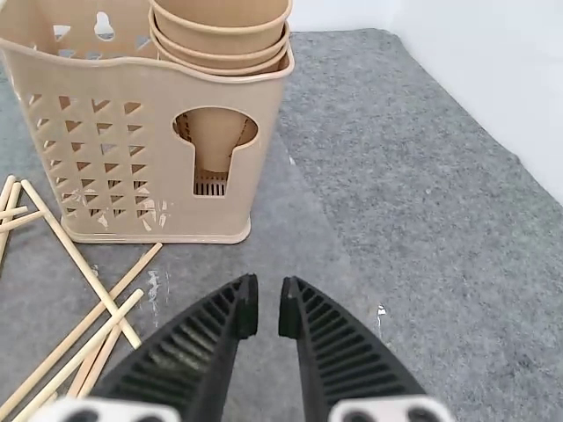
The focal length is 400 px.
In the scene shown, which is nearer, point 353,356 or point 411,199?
point 353,356

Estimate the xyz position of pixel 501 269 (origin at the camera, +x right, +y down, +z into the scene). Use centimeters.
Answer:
(20.8, 5.7, 39.1)

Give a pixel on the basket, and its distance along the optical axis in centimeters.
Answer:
[106, 132], 23.0 centimeters

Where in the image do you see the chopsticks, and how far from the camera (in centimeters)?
(95, 285), 27.5 centimeters

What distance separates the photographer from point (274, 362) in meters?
0.276

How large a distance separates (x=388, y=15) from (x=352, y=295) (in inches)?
20.48

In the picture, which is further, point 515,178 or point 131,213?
point 515,178

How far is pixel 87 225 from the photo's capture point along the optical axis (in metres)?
0.294

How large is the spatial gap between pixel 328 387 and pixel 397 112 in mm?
477

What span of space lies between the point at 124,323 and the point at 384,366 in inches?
8.64

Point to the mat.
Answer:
(422, 202)

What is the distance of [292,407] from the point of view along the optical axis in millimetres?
260

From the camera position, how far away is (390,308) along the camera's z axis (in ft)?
1.068

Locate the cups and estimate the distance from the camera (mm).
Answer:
[221, 37], 197 mm

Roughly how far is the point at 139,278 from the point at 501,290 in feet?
1.050

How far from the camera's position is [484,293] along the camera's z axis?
0.366 meters

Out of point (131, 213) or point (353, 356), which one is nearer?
point (353, 356)

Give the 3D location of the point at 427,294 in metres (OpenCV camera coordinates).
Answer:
(0.121, 0.073, 0.348)

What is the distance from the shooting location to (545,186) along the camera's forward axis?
491mm

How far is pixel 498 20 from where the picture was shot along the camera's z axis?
509mm

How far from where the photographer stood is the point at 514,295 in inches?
14.62
